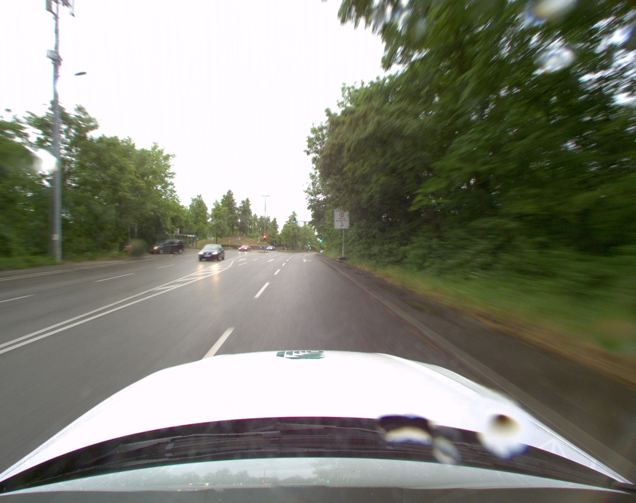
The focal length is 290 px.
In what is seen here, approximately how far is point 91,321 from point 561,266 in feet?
31.7

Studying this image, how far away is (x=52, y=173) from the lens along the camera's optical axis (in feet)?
60.8

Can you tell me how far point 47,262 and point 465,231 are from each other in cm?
2132

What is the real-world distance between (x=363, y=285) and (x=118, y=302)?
7.03 meters

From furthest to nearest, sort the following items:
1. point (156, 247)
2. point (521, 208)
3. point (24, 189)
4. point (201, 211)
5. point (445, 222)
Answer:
1. point (201, 211)
2. point (156, 247)
3. point (24, 189)
4. point (445, 222)
5. point (521, 208)

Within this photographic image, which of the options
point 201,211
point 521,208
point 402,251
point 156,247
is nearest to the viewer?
point 521,208

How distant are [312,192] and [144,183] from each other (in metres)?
17.8

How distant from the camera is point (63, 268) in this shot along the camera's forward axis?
14532 mm

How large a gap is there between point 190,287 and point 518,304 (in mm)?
8762

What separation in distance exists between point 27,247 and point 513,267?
980 inches

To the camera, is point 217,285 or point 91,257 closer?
point 217,285

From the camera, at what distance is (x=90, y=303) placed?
6832mm

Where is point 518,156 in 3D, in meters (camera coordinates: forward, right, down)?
(8.05, 5.31, -2.52)

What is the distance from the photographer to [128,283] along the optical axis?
1027cm

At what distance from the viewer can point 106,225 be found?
22.4m

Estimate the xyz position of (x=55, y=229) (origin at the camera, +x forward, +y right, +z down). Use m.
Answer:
(16.49, -16.14, -1.32)

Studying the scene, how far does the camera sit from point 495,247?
8878mm

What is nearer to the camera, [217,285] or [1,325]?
[1,325]

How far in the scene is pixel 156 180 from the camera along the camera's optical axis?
91.4ft

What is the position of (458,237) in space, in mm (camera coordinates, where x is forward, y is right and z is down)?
(9508, 4401, -446)

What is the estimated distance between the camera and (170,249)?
3635 centimetres

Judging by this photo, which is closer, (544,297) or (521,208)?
(544,297)

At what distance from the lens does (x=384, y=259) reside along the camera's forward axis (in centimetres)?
1437
